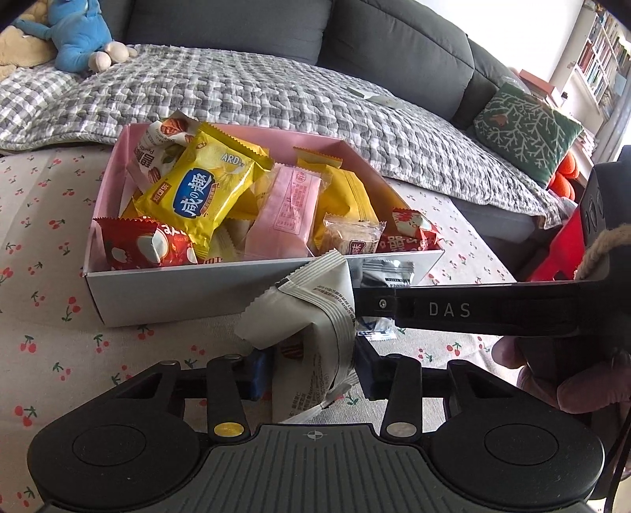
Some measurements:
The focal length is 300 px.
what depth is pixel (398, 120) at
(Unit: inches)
17

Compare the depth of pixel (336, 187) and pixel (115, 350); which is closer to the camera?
pixel (115, 350)

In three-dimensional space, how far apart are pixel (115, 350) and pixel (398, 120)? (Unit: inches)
19

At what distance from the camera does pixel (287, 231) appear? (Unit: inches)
7

